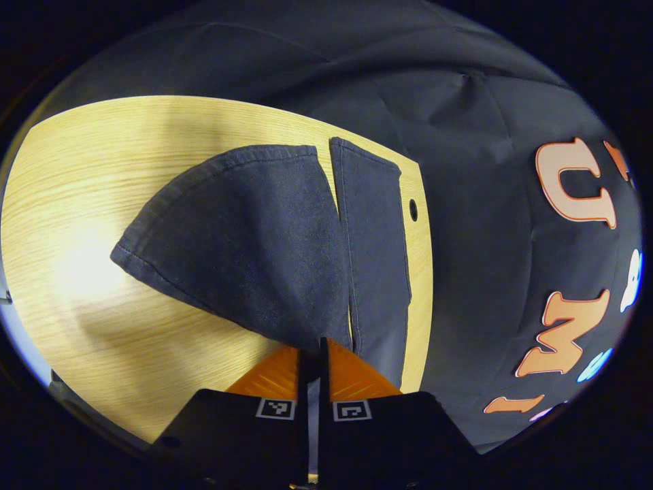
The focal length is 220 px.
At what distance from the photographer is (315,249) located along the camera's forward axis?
0.729 feet

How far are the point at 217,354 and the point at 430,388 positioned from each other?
1053 mm

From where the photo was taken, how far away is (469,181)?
1.902ft

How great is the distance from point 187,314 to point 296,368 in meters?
0.094

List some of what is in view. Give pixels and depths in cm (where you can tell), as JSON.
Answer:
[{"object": "jeans", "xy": [261, 245], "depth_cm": 17.1}, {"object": "wooden table", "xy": [84, 286]}]

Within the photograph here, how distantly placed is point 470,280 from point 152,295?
78.1cm

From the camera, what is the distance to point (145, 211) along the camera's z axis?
10.4 centimetres

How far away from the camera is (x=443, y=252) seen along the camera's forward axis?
673 mm

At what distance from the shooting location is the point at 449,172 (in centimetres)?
62.2

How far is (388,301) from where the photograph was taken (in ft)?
1.162

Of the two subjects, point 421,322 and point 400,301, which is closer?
point 400,301

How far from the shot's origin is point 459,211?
620 millimetres

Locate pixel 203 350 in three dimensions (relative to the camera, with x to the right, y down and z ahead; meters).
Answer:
(-0.095, 0.094, 0.132)

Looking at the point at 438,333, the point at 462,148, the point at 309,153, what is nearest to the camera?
the point at 309,153

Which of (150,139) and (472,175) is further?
(472,175)

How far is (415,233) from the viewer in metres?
0.519

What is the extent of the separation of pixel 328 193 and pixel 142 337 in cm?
24.1

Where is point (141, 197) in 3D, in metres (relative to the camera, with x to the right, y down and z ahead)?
(-0.120, -0.036, 0.101)
